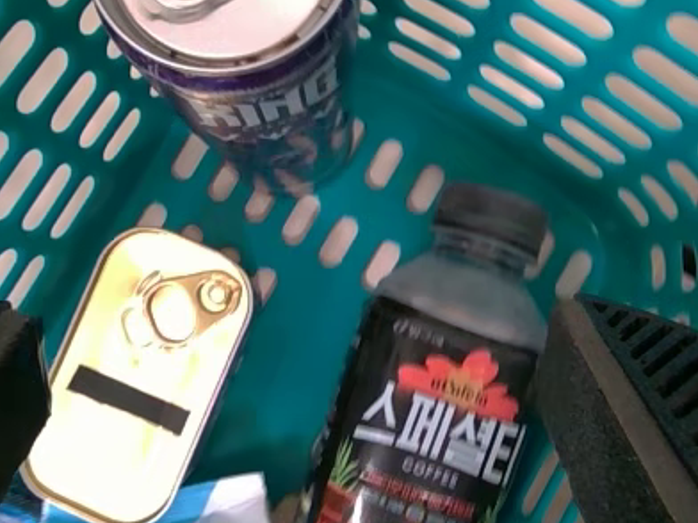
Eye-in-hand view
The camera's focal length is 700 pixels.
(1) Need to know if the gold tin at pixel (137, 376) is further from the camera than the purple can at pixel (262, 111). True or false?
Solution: True.
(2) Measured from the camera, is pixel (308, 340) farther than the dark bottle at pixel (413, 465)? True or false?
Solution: True.
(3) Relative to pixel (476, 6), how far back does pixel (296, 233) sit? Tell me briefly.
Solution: Behind pixel (476, 6), at a greater camera distance, sits pixel (296, 233), by 7.4 centimetres.
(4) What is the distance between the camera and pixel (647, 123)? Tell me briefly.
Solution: The camera sees pixel (647, 123) at a depth of 21.4 centimetres.
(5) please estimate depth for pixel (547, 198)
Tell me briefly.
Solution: The distance between the lens and pixel (547, 198) is 28.6 centimetres.
